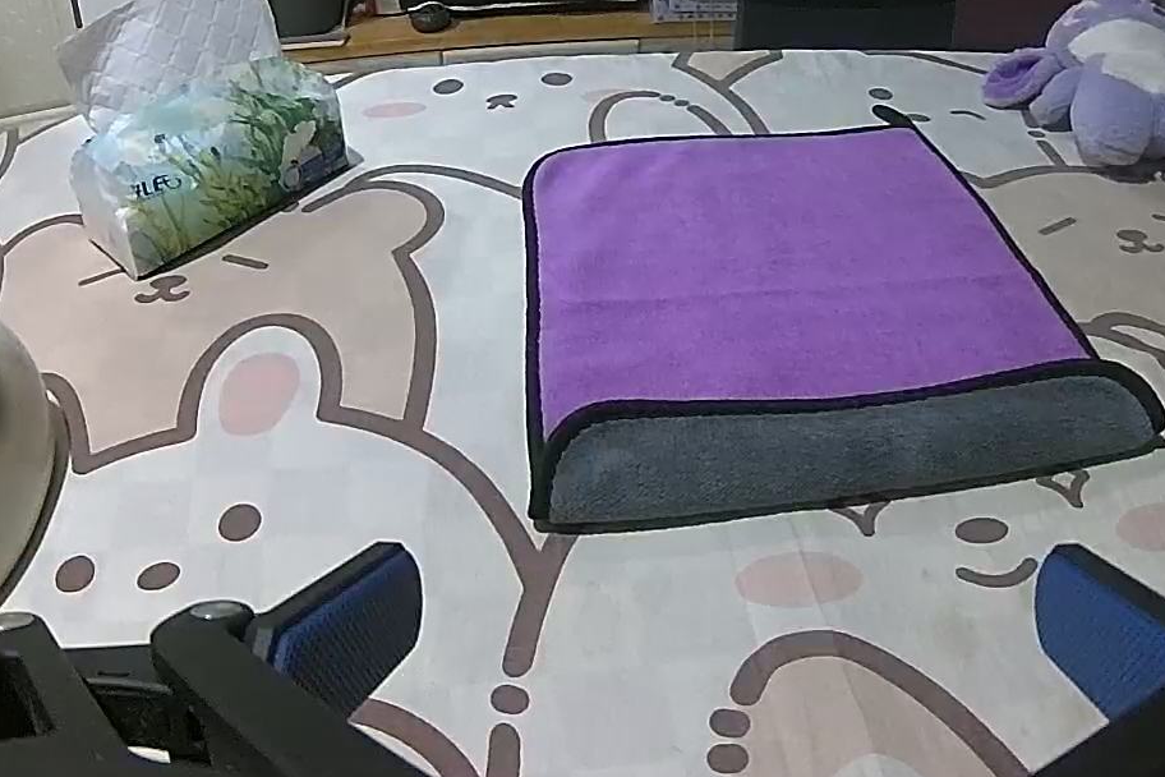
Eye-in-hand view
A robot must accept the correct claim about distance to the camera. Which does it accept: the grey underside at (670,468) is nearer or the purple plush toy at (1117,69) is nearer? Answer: the grey underside is nearer
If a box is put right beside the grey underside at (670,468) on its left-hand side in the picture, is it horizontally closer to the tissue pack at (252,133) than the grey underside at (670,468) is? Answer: yes
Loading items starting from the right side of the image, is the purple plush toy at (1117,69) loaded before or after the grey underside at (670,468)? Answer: before
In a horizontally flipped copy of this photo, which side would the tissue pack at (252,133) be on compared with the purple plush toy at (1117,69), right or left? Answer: right
